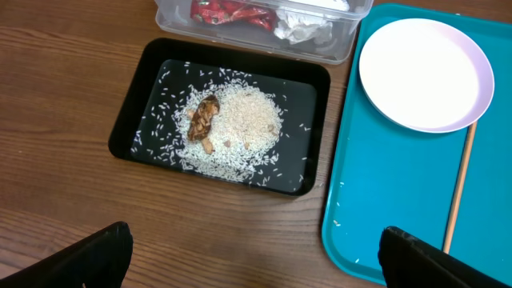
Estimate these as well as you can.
> how far do I still have to push forward to be even with the white plate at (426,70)
Measure in cm.
32.6 cm
> Which one is less far from the gripper tips: the chopstick or the small brown food scrap at (209,108)?
the small brown food scrap
> Before approaching the white plate, how far must I move horizontally and vertically to be lined up? Measure in cm.
25.3 cm right, 0.2 cm up
